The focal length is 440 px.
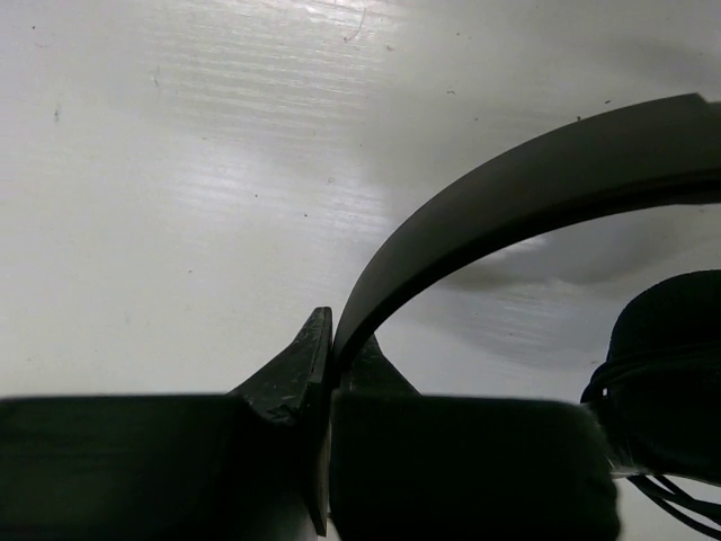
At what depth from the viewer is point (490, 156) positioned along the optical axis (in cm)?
17.3

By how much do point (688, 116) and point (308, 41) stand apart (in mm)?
133

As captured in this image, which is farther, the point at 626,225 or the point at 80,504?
the point at 626,225

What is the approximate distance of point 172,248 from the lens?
21.6 centimetres

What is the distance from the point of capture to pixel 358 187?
0.19 m

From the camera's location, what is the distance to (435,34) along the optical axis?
0.501 ft

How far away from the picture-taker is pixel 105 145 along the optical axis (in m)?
0.19

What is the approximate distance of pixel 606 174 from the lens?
0.199 ft

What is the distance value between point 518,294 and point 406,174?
0.258 feet

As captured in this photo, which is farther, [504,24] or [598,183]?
[504,24]

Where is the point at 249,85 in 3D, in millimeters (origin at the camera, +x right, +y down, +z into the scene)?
(-43, -73, 170)

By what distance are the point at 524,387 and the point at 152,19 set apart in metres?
0.24

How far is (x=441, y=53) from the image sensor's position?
0.16m

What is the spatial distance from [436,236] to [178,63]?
14.5 cm

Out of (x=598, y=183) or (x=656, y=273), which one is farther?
(x=656, y=273)

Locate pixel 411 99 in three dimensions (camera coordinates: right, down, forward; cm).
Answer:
(1.9, -6.6, 16.6)

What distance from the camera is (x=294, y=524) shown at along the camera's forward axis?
0.07 meters

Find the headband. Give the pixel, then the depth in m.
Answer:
(507, 185), 0.071 m
